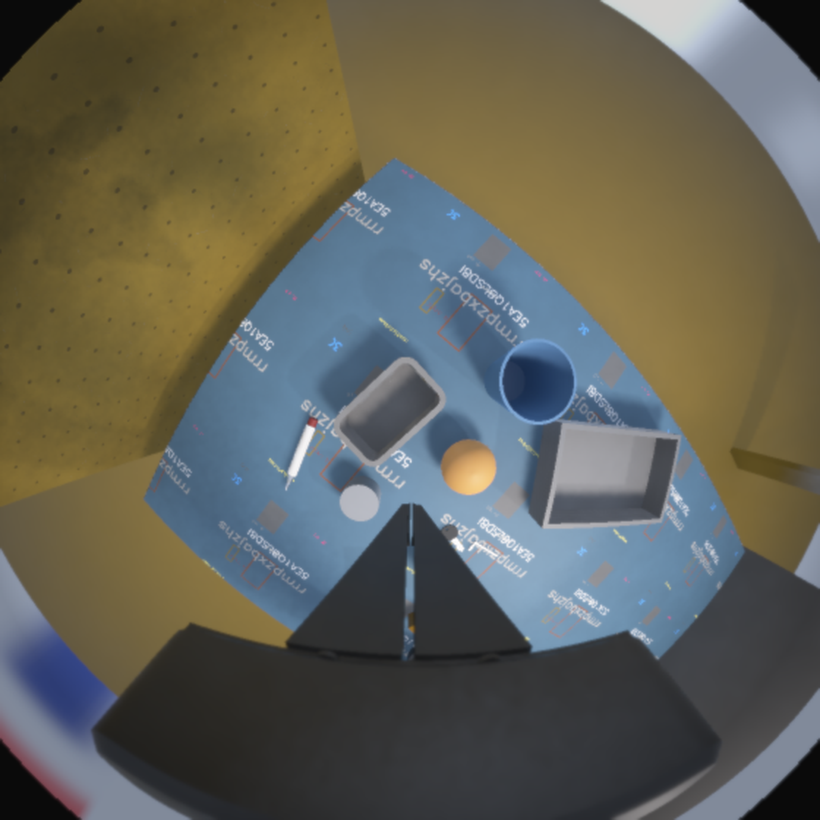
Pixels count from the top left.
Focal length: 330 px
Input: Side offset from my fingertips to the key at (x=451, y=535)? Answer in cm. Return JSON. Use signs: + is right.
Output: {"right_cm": 5.4}
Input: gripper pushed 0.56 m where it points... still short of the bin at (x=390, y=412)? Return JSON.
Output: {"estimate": false}
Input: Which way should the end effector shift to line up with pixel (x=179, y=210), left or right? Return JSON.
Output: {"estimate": "left"}
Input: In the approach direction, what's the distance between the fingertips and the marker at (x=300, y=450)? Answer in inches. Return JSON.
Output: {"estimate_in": 8.9}
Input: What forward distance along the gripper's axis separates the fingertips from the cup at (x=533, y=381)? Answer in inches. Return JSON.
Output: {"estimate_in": 8.6}
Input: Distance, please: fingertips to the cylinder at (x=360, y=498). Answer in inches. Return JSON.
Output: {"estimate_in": 8.8}
